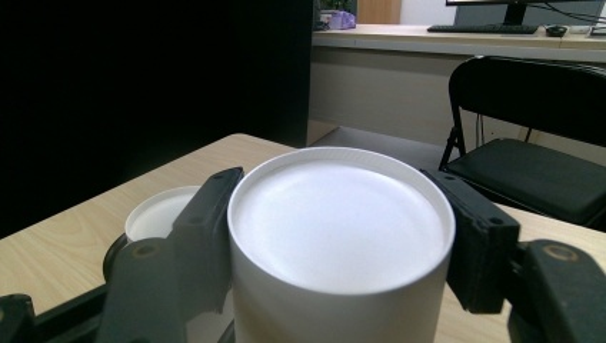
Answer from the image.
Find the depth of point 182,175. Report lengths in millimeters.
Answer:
Approximately 517 millimetres
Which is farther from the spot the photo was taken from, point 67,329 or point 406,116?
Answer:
Point 406,116
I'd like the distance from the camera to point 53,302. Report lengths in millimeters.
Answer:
Approximately 303 millimetres
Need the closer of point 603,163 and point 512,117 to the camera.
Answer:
Point 512,117
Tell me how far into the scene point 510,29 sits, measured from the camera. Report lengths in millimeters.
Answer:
Approximately 1335 millimetres
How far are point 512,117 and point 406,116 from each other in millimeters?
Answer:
Approximately 732 millimetres
